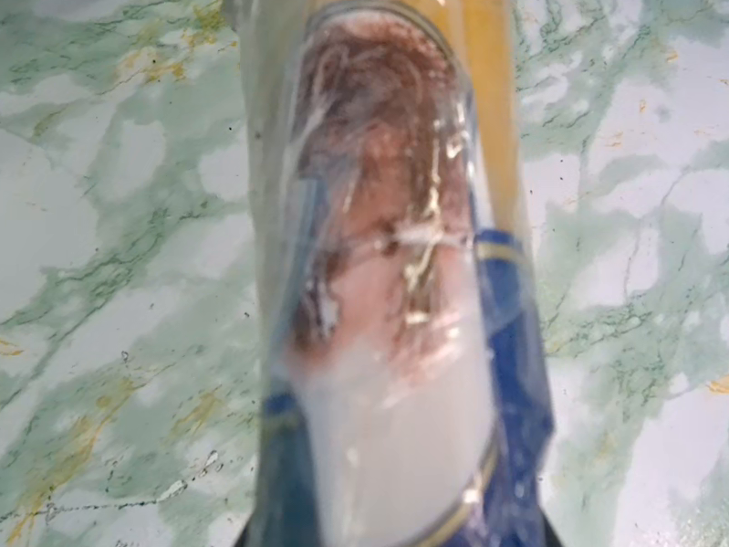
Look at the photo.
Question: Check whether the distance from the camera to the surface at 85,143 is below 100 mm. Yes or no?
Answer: no

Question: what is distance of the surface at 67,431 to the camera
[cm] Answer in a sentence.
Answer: From the lens, the surface at 67,431 is about 25.8 cm away.

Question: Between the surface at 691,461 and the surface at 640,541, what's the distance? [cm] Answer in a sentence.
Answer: The distance of the surface at 691,461 from the surface at 640,541 is about 3.8 cm.

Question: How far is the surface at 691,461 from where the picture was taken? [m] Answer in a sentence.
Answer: The camera sees the surface at 691,461 at a depth of 0.272 m.

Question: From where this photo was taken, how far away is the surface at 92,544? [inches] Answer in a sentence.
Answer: Looking through the camera, the surface at 92,544 is about 9.9 in away.

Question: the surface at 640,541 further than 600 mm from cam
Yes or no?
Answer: no

